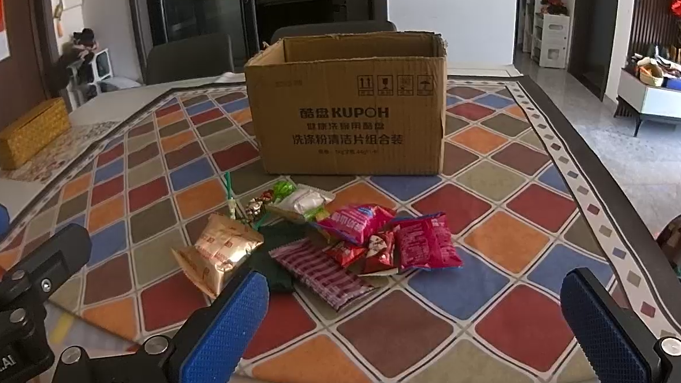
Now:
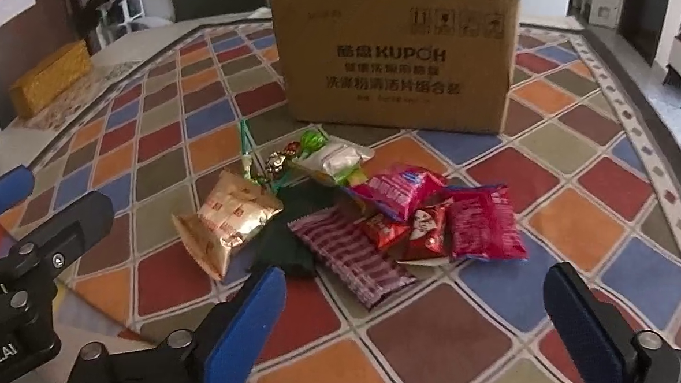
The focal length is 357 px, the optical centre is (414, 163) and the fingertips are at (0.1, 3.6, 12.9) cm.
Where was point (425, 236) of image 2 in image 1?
[377, 254]
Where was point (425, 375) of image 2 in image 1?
[386, 356]
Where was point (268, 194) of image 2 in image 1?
[251, 231]
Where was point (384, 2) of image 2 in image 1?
[336, 71]
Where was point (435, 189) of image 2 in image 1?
[385, 219]
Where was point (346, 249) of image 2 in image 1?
[316, 268]
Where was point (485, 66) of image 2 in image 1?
[420, 119]
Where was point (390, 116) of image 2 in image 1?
[347, 166]
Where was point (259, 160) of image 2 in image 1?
[240, 206]
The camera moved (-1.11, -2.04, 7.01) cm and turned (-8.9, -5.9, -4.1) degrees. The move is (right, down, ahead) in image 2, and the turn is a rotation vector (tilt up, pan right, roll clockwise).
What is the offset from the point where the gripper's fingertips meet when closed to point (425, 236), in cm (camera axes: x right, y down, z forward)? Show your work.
Same point in image 1: (377, 254)
Lens distortion: small
Corrected for the turn = (377, 254) rotated by (8.9, 5.9, 4.1) degrees = (410, 195)
Shift in y = 195 - 236 = -41 px
Pixels from centre = 195 - 163 = 32 px
Depth = (focal length * move down - pixels from centre * move ahead) / shift = (357 * (-2.04) - 32 * 7.01) / (-41) = (-728.28 - 224.32) / (-41) = -952.6 / (-41) = 23.2 cm
Right of the camera = (x - centre x) * depth / focal length = (425 - 414) * 23.2 / 357 = 0.7 cm
Down from the camera = (y - centre y) * depth / focal length = (236 - 163) * 23.2 / 357 = 4.7 cm
Offset = (right, down, depth) - fingertips = (0.7, 4.7, 23.2) - (0.1, 3.6, 12.9) = (0.6, 1.1, 10.3) cm
Between the fingers? no
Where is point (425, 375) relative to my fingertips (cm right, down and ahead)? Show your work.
Same point in image 1: (386, 356)
Lens distortion: large, but it has little effect on this depth
Corrected for the turn = (386, 356) rotated by (8.9, 5.9, 4.1) degrees = (413, 288)
Shift in y = 288 - 375 = -87 px
Pixels from centre = 288 - 163 = 125 px
Depth = (focal length * move down - pixels from centre * move ahead) / shift = (357 * (-2.04) - 125 * 7.01) / (-87) = (-728.28 - 876.25) / (-87) = -1604.53 / (-87) = 18.4 cm
Right of the camera: about 0.7 cm
Down from the camera: about 12.5 cm
Offset = (right, down, depth) - fingertips = (0.7, 12.5, 18.4) - (0.1, 3.6, 12.9) = (0.6, 8.9, 5.5) cm
Between the fingers? no
